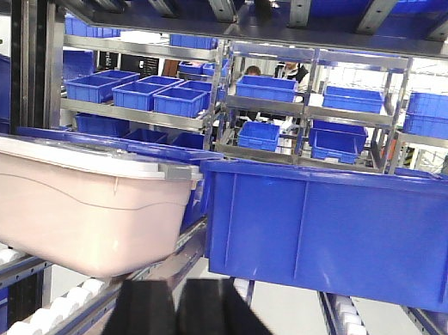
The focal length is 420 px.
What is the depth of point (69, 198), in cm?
51.7
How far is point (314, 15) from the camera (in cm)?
90.6
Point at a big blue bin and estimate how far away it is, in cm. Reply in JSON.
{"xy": [328, 228], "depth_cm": 58.7}
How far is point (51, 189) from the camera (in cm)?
53.1
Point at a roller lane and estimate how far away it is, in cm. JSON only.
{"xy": [27, 331], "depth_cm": 39.2}
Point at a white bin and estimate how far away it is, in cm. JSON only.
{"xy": [74, 202], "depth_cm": 51.3}
